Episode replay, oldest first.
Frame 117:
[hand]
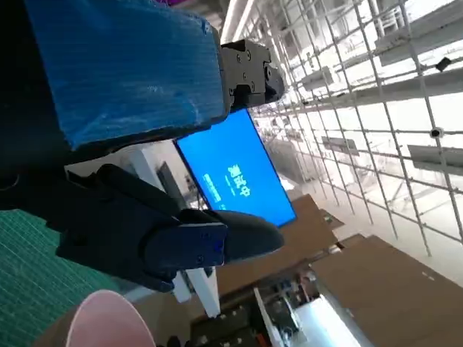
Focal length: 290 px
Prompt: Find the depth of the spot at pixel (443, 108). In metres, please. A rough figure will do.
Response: About 2.6 m from the camera.

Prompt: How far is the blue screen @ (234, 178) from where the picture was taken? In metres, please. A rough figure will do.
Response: Depth: 1.3 m.

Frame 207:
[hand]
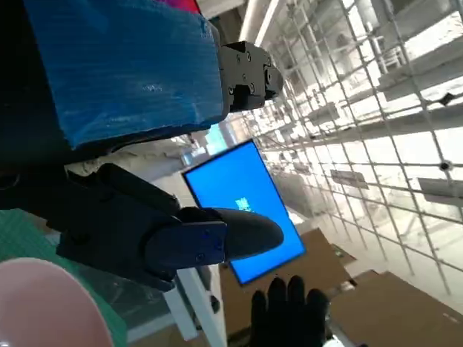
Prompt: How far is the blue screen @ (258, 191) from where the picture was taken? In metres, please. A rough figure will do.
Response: I'd estimate 1.3 m.

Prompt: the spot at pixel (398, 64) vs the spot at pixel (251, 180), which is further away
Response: The spot at pixel (398, 64) is farther.

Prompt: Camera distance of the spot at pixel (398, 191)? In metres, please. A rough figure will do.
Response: I'd say 3.7 m.

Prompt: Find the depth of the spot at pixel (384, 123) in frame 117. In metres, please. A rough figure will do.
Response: 3.5 m.

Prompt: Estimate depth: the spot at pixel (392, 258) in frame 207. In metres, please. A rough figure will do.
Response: The depth is 4.3 m.

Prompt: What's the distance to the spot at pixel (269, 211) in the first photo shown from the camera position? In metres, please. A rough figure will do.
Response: It's about 1.4 m away.

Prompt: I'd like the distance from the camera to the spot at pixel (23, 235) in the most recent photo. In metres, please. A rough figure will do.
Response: I'd estimate 0.4 m.

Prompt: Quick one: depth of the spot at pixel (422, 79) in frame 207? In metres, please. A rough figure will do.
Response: About 2.7 m from the camera.

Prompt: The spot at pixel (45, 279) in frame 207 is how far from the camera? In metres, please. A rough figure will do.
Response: The depth is 0.3 m.

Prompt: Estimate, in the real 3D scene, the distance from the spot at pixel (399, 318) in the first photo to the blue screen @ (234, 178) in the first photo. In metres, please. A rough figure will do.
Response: roughly 2.0 m

